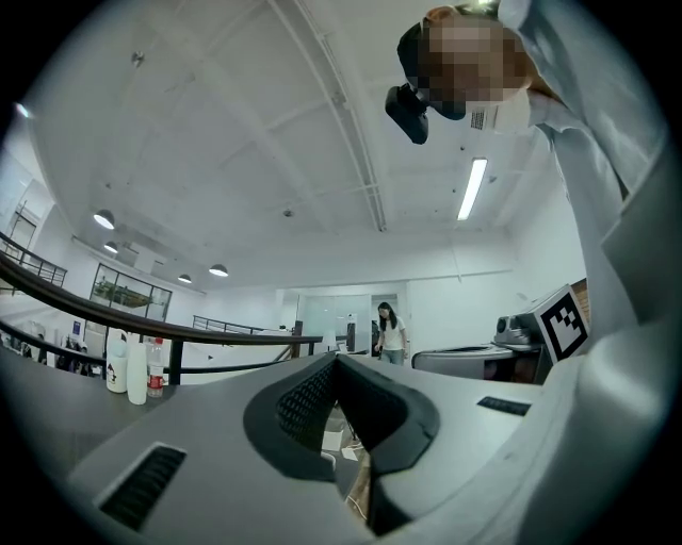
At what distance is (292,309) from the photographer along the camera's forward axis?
5321mm

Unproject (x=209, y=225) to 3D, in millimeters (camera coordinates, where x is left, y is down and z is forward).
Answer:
(3519, -1238, 3499)

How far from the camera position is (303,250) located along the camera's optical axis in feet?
13.44

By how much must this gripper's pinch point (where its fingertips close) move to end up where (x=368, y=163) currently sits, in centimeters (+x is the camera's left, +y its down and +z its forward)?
(-37.8, -161.6, 194.0)

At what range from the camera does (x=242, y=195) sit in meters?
2.92

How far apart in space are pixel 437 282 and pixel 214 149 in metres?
4.85

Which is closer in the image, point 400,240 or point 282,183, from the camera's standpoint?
point 282,183

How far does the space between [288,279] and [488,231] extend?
5.06 metres

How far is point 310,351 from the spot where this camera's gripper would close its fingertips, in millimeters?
1860

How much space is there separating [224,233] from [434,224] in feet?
17.82

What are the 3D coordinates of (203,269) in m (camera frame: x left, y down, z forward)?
(5.181, -0.058, 4.940)

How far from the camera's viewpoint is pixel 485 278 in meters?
2.78

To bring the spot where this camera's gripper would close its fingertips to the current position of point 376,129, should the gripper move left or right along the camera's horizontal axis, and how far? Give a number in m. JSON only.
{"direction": "right", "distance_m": 0.447}

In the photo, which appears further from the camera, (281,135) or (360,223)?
(360,223)

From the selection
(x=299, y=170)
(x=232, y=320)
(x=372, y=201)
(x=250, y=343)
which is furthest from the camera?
(x=232, y=320)

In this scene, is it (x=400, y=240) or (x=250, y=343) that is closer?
(x=250, y=343)

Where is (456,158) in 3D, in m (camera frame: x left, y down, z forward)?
(-1.754, -1.731, 1.831)

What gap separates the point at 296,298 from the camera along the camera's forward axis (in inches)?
213.14

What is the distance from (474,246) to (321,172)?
139.06 inches

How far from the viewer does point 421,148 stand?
1.85 m

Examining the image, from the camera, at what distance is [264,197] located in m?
3.02

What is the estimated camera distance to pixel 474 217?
2871 millimetres

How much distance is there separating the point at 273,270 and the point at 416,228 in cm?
379.2

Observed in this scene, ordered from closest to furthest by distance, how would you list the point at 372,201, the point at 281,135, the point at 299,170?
the point at 281,135
the point at 299,170
the point at 372,201

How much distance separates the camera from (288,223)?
12.366 feet

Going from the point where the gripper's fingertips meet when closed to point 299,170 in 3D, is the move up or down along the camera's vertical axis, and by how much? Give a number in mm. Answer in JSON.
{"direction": "up", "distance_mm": 1798}

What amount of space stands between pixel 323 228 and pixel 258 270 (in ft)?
7.39
